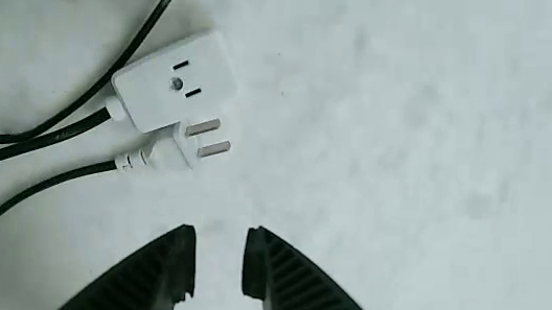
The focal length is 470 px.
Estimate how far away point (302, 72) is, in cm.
21.1
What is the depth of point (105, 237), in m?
0.23
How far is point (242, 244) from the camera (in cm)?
23.8
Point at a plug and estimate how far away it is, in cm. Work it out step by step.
Position in the image: (168, 87)
Opposite edges: (108, 111), (229, 62)
Span in pixels = √((229 − 108)² + (111 − 62)²) = 131 px
Actual span ≈ 5.5 cm
Distance from the camera = focal length × actual span ÷ span in pixels = 470 × 5.5 ÷ 131 = 19.7 cm
